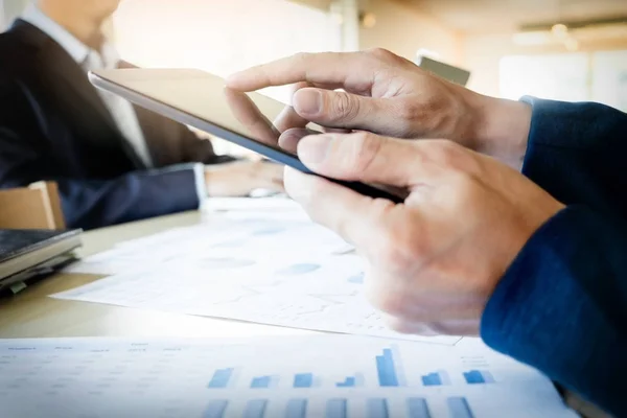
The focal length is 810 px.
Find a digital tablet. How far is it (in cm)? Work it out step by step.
Position in the image: (214, 113)
Edges: (92, 72), (402, 198)
Apparent size = √((402 - 92)² + (198 - 72)²) = 335 px
Physical size ≈ 20.5 cm
Distance from the camera = focal length × physical size / apparent size = 810 × 20.5 / 335 = 49.6 cm
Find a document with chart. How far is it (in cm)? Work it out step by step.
Position in the image: (244, 278)
Edges: (93, 262), (457, 338)
Apparent size = √((457 - 93)² + (338 - 262)²) = 372 px
Physical size ≈ 28.7 cm
Distance from the camera = focal length × physical size / apparent size = 810 × 28.7 / 372 = 62.5 cm
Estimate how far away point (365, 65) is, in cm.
60.0
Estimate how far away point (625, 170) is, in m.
0.549
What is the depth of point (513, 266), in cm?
41.2
